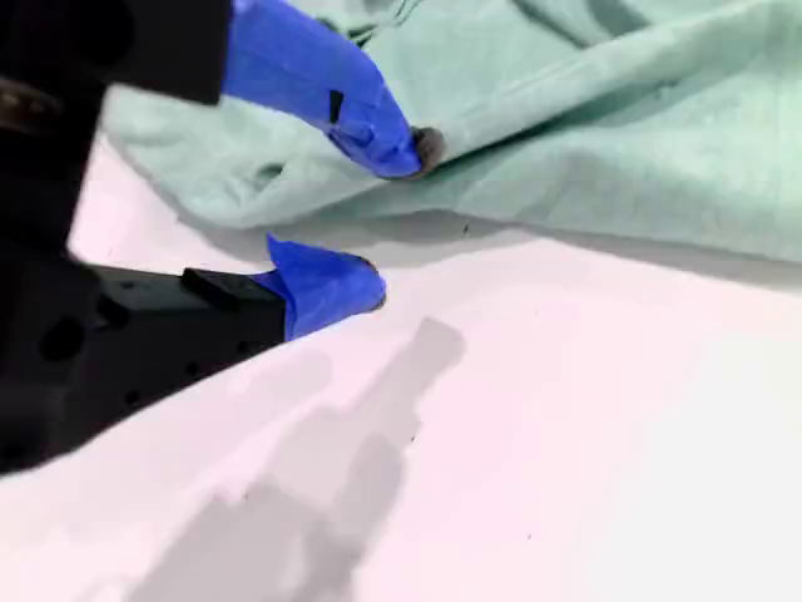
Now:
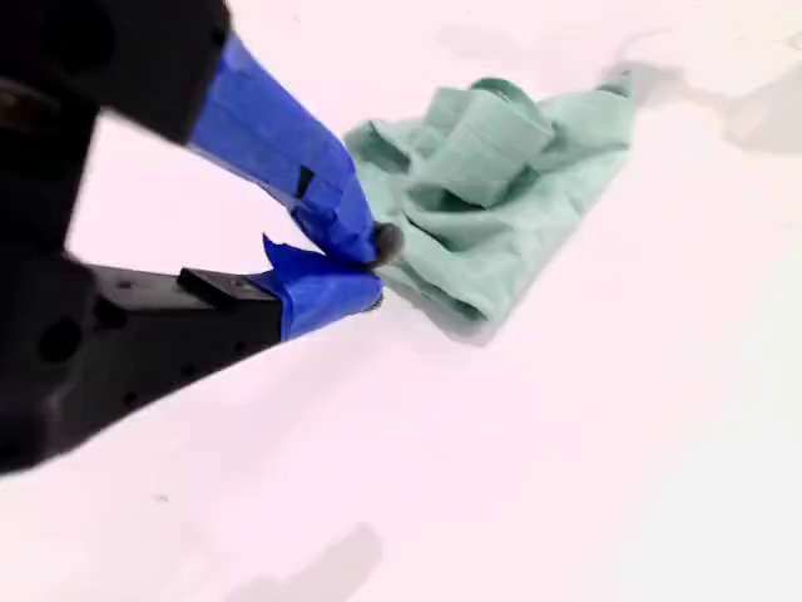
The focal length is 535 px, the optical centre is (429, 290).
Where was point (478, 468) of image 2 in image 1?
[260, 457]
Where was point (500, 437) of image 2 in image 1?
[286, 415]
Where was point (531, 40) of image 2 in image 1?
out of view
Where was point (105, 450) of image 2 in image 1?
out of view
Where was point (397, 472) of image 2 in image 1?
[167, 481]
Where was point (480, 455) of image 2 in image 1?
[263, 442]
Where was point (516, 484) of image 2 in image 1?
[303, 467]
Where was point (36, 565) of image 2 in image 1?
out of view
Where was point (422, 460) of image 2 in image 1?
[197, 462]
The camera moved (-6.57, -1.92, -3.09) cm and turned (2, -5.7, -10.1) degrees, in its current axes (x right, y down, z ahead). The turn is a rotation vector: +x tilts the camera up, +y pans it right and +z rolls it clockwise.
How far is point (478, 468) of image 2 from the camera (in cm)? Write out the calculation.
Match in image 1: (260, 457)
Lens distortion: too large to triangulate
Depth ≈ 20.9 cm
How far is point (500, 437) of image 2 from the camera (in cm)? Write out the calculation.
Match in image 1: (286, 415)
Lens distortion: too large to triangulate
Depth ≈ 21.3 cm
